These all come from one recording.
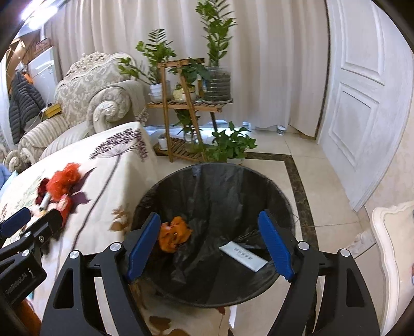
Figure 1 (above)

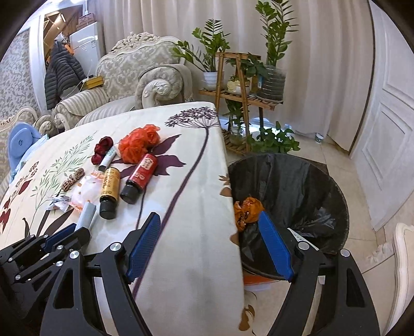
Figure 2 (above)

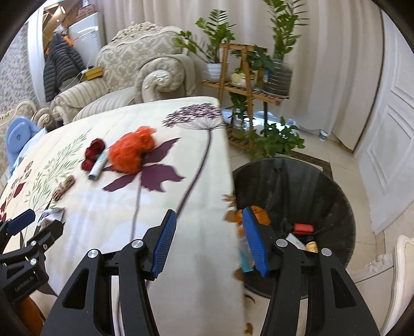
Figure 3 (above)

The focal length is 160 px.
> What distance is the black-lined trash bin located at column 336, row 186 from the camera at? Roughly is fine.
about 0.24 m
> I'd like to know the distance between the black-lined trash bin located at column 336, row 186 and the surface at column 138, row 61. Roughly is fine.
about 1.72 m
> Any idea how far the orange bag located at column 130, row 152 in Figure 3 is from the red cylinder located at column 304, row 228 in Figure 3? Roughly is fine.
about 0.35 m
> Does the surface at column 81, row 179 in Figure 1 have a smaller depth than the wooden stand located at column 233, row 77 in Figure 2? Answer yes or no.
yes
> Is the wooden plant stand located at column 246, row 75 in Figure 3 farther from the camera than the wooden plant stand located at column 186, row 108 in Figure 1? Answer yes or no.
no
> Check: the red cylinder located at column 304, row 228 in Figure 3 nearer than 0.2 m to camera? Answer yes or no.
no
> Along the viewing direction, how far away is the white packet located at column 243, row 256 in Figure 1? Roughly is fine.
about 0.26 m
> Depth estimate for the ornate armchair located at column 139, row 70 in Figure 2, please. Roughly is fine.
about 1.23 m
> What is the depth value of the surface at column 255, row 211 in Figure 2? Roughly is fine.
about 0.29 m
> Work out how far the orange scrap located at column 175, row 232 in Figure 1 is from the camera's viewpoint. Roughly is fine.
about 0.28 m
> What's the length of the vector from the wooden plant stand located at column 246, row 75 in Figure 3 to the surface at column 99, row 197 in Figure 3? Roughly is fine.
about 0.87 m
